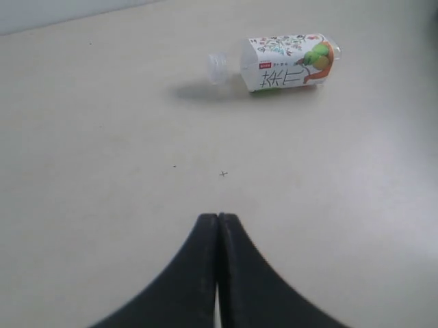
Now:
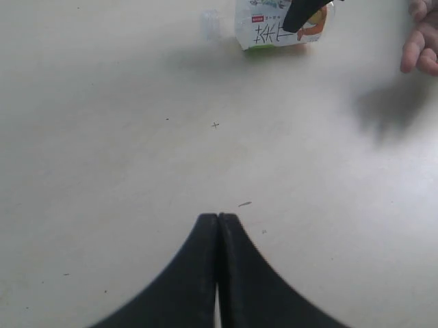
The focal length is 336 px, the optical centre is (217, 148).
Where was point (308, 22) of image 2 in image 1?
[314, 67]
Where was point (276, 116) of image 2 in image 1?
[285, 162]
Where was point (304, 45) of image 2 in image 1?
[311, 86]
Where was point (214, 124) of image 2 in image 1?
[222, 173]
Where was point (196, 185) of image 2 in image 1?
hidden
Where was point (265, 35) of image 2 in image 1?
[272, 80]
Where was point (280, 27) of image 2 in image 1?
[288, 74]
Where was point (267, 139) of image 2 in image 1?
[277, 189]
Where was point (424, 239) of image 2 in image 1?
out of view
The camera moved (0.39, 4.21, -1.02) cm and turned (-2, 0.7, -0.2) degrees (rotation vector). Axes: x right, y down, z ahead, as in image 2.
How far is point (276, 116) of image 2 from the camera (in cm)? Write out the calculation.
Same point in image 1: (285, 162)
Lens distortion: small
Corrected for the turn = (285, 162) rotated by (2, -0.7, 0.2) degrees = (281, 150)
Disparity in y = 150 − 116 = 34 px
Pixels from centre = 150 − 148 = 2 px
Depth = (focal length × move down − pixels from centre × move ahead) ÷ disparity = (336 × 4.21 − 2 × (-1.02)) ÷ 34 = (1414.56 − (-2.04)) ÷ 34 = 1416.6 ÷ 34 = 41.7 cm
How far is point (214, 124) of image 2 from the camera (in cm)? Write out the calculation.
Same point in image 1: (222, 173)
Lens distortion: small
Corrected for the turn = (222, 173) rotated by (2, -0.7, 0.2) degrees = (218, 161)
Disparity in y = 161 − 124 = 37 px
Pixels from centre = 161 − 148 = 13 px
Depth = (focal length × move down − pixels from centre × move ahead) ÷ disparity = (336 × 4.21 − 13 × (-1.02)) ÷ 37 = (1414.56 − (-13.26)) ÷ 37 = 1427.82 ÷ 37 = 38.6 cm
